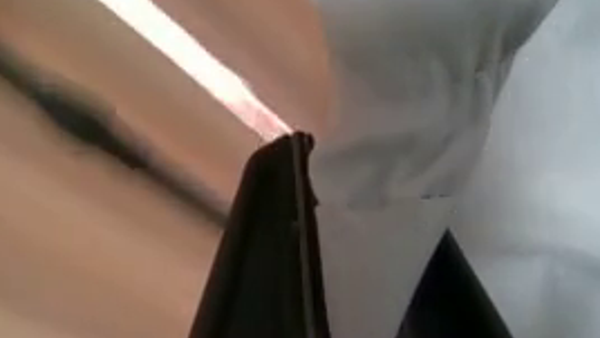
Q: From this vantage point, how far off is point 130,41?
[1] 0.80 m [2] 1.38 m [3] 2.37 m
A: 1
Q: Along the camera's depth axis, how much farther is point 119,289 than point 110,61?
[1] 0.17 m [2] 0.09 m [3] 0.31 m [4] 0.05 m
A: 1
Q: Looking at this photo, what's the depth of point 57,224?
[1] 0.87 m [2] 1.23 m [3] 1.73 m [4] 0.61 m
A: 1
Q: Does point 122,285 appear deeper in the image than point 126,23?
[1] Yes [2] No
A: 1
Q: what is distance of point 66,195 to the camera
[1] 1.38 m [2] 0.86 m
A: 2
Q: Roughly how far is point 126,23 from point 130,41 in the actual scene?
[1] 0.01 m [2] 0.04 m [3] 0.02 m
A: 3
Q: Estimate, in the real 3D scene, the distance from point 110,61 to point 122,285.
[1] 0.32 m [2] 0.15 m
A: 1
